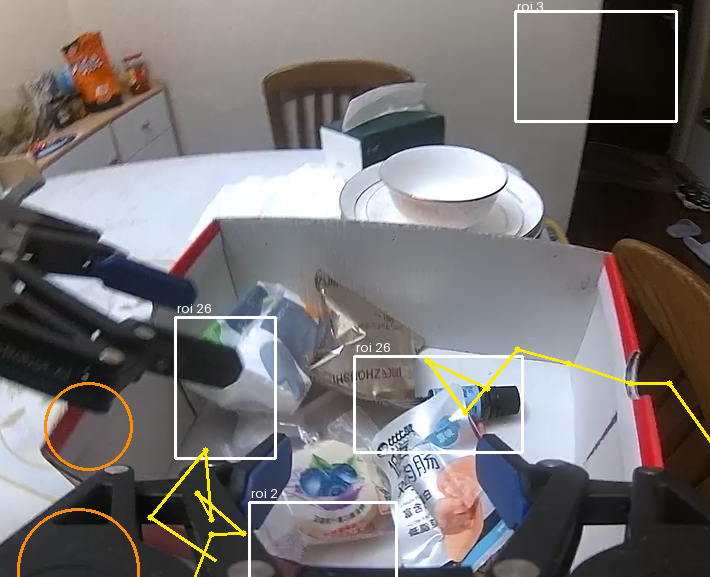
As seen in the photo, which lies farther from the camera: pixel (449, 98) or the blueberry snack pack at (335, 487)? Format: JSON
{"result": "pixel (449, 98)"}
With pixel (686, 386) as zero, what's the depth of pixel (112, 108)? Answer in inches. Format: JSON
{"result_in": 31.0}
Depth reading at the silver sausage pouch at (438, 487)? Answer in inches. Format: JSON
{"result_in": 8.0}
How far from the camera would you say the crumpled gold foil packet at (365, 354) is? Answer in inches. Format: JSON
{"result_in": 11.0}
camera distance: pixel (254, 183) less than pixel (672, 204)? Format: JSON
{"result": true}
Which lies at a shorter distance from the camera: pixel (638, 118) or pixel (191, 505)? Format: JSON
{"result": "pixel (191, 505)"}
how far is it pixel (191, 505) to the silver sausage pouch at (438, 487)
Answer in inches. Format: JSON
{"result_in": 6.3}
